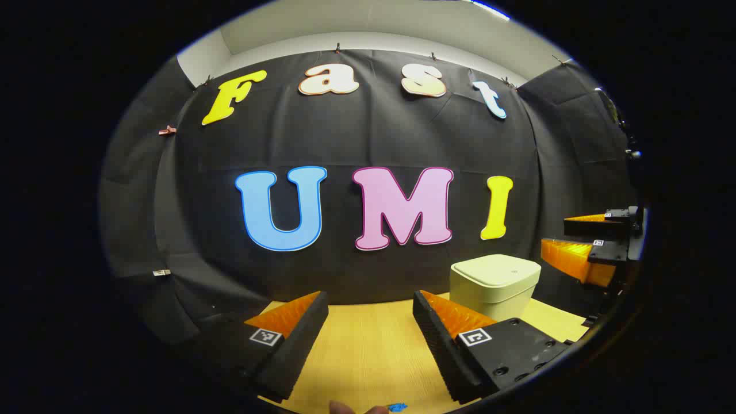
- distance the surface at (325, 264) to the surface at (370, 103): 671mm
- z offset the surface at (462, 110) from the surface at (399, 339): 155mm
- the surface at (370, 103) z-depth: 553mm
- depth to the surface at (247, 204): 531mm
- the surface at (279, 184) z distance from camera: 544mm
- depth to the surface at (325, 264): 600mm
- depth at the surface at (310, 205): 562mm
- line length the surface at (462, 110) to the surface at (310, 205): 756mm
